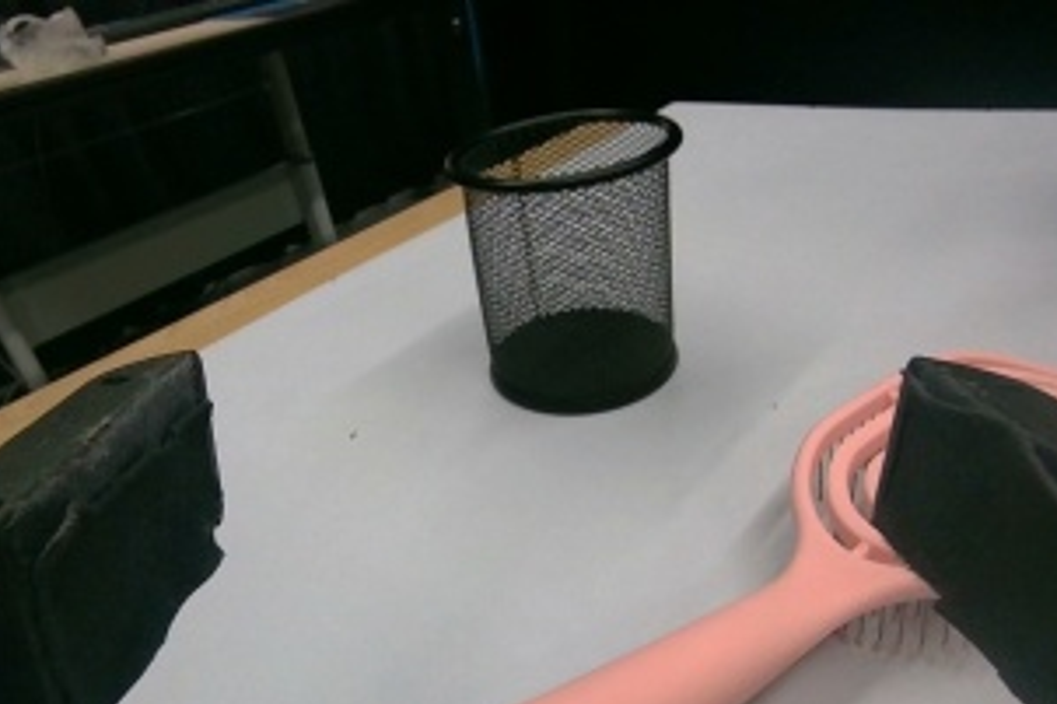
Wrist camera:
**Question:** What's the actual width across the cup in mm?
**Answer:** approximately 77 millimeters

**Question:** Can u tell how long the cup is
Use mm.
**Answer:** approximately 127 millimeters

